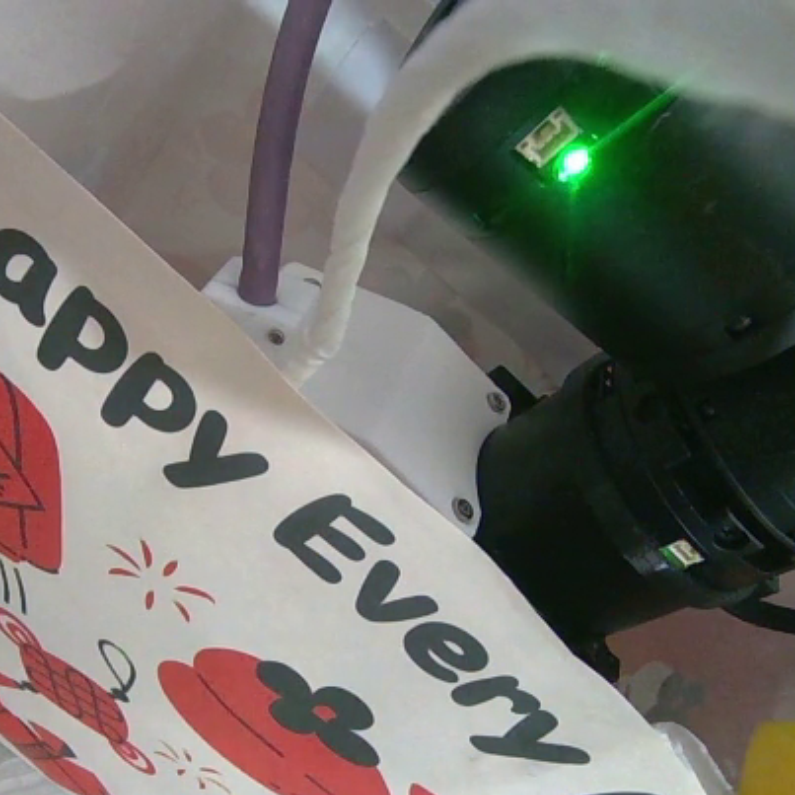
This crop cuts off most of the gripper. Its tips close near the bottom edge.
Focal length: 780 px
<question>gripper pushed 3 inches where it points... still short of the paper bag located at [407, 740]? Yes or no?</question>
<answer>No.</answer>
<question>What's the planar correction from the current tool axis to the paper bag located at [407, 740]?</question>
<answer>Right by 0.4 inches and down by 1.8 inches.</answer>
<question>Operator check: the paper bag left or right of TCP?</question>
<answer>right</answer>
